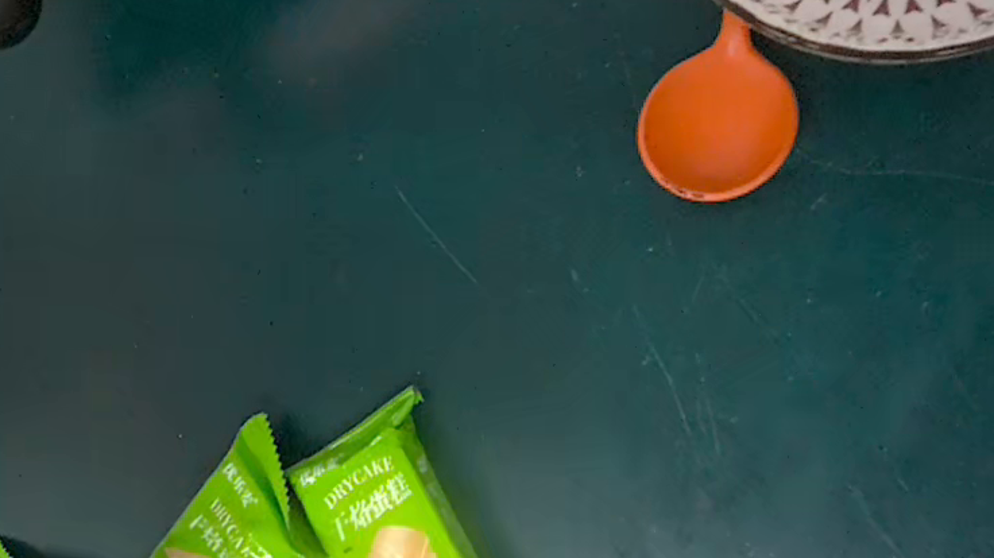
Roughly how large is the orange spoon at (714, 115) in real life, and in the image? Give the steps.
Actual span ~ 4.0 cm
Endpoints: (670, 72), (775, 174)
Apparent span = sqrt((775 - 670)**2 + (174 - 72)**2) = 146 px
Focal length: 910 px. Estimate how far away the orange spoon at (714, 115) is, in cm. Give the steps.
Distance from the camera = focal length * actual span / apparent span = 910 * 4.0 / 146 = 24.9 cm
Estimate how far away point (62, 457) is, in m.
0.354
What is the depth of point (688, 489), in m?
0.259
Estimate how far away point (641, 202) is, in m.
0.272
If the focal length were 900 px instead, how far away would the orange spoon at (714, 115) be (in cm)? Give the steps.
Distance from the camera = focal length * actual span / apparent span = 900 * 4.0 / 146 = 24.7 cm
